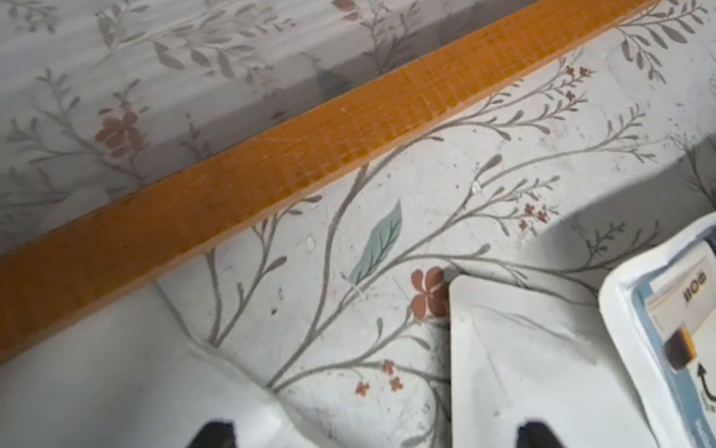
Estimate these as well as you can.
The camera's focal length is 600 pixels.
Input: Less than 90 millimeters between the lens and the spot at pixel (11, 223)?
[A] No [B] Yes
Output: A
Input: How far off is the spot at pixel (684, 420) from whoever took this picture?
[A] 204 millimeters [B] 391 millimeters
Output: A
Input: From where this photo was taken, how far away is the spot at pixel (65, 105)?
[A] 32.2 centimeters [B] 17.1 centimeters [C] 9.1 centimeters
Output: B
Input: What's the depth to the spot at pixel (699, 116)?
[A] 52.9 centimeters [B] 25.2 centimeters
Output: B
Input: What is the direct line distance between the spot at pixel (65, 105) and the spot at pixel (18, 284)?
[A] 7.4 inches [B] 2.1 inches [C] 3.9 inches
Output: B
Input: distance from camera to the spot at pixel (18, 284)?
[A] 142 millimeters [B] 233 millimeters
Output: A
